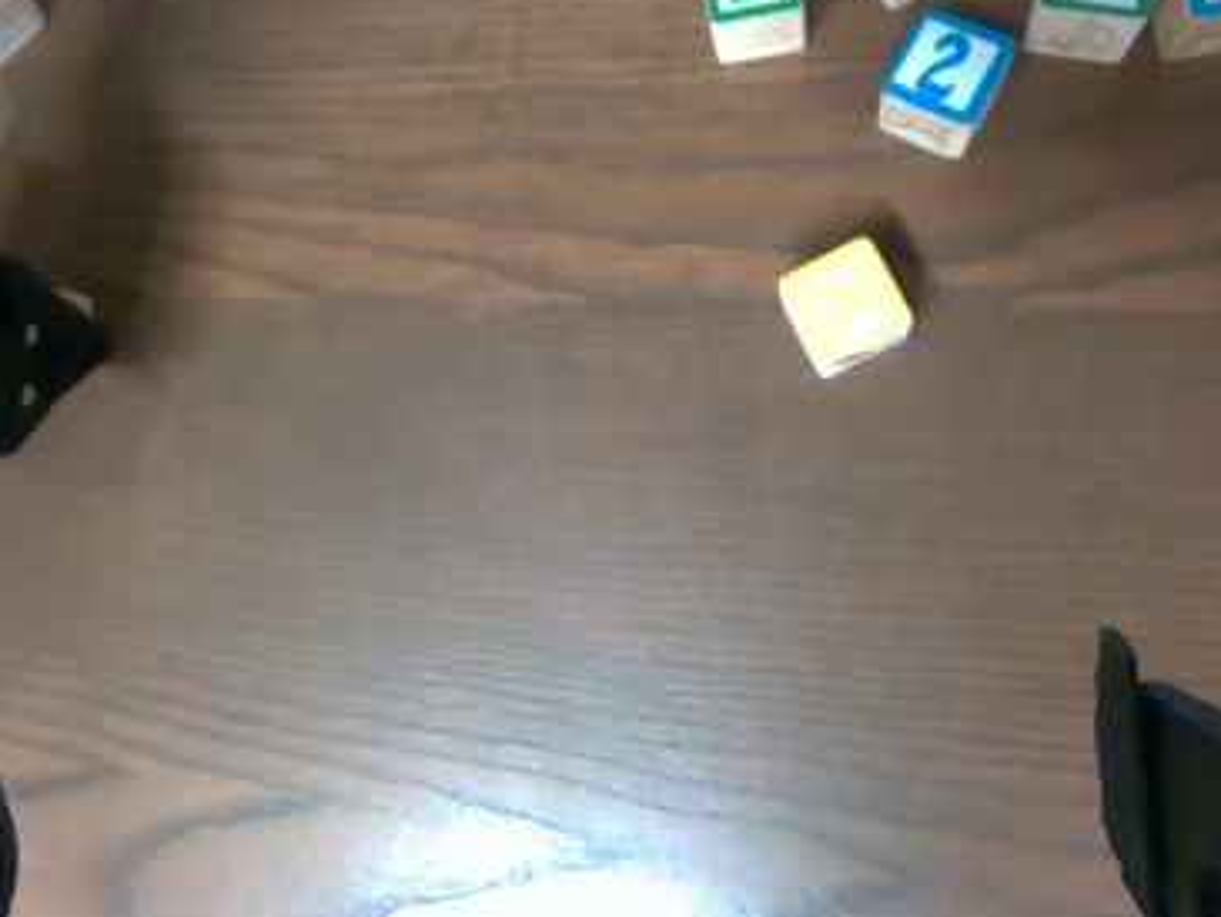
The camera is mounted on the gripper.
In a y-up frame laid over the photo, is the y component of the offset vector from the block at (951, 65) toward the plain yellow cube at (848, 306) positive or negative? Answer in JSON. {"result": "negative"}
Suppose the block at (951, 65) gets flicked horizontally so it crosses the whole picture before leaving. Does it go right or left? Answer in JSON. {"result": "left"}
